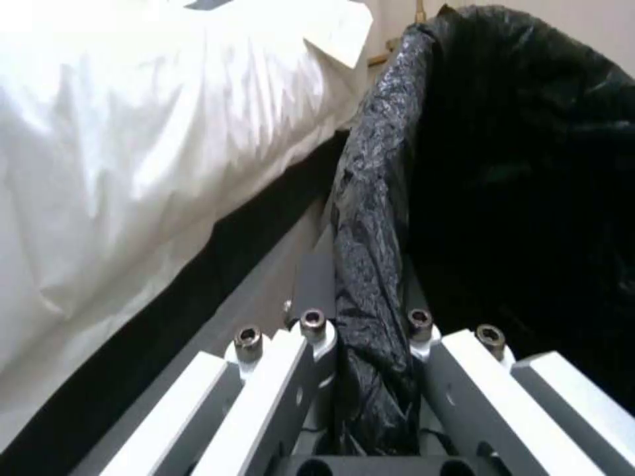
Let me know whether the spot at pixel (160, 186) is farther from the camera than 9 inches. (Y/N)
Y.

I'd like the distance from the camera to the spot at pixel (49, 348). Round it.
Depth: 11 inches.

Estimate depth: the spot at pixel (28, 444). Round it.
The depth is 11 inches.

Is the spot at pixel (280, 254) less than 40 inches out from the lens? (Y/N)
Y.

depth from camera for the spot at pixel (589, 131)
Round it.
Somewhere near 6 inches.

The spot at pixel (28, 444) from the spot at pixel (508, 125), distance? Round it.
Close to 17 inches.

